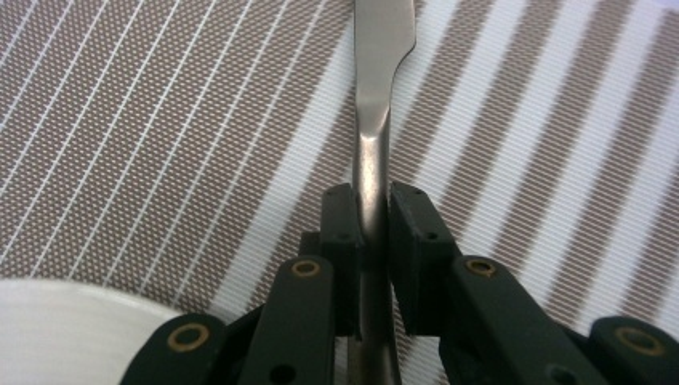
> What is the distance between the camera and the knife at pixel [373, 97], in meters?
~0.098 m.
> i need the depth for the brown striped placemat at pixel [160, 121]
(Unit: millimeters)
~126 mm.
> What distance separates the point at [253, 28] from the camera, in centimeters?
~12.9 cm.
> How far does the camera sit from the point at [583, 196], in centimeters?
~12.0 cm.
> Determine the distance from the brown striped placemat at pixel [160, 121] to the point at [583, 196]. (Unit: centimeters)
~15.3 cm.
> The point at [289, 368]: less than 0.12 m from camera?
Yes.
